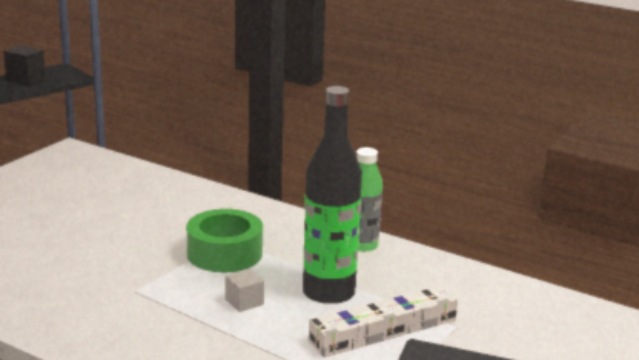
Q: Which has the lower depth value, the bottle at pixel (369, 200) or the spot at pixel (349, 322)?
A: The spot at pixel (349, 322)
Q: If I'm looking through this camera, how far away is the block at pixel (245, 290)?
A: Roughly 1.4 metres
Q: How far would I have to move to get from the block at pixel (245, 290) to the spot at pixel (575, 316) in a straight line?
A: Roughly 0.5 metres
